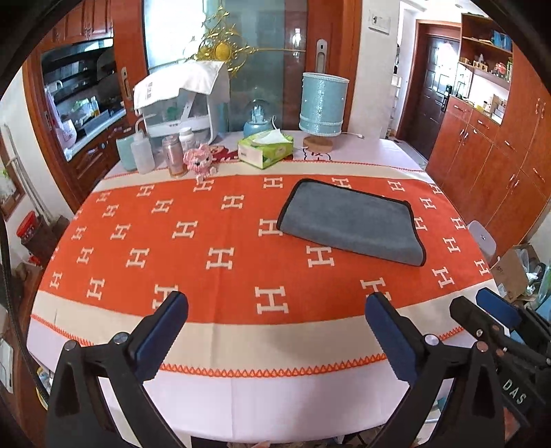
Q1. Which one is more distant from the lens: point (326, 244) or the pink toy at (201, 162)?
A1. the pink toy at (201, 162)

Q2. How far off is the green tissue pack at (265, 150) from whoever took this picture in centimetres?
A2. approximately 51.2 cm

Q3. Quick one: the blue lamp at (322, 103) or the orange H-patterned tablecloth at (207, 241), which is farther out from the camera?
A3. the blue lamp

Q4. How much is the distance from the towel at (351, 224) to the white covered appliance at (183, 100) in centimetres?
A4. approximately 63.1 cm

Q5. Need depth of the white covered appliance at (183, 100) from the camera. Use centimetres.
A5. approximately 54.7 cm

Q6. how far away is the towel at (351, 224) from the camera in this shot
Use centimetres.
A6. approximately 40.1 cm

